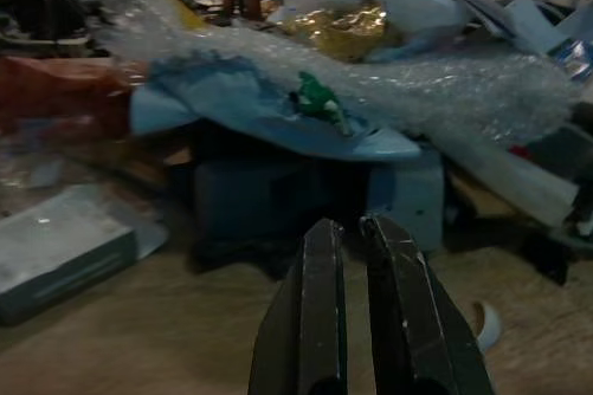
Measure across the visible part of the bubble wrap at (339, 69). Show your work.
Real size ≈ 31.4 cm
Endpoints: (107, 31), (571, 108)
Size in pixels = √((571 − 107)² + (108 − 31)²) = 470 px
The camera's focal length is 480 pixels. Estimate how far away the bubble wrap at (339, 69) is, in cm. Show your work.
Depth = focal length × real size / size in pixels = 480 × 31.4 / 470 = 32.1 cm
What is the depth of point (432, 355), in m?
0.068
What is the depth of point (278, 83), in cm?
27.9
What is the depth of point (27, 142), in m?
0.450
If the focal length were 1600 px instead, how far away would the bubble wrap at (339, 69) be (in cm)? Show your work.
Depth = focal length × real size / size in pixels = 1600 × 31.4 / 470 = 106.9 cm
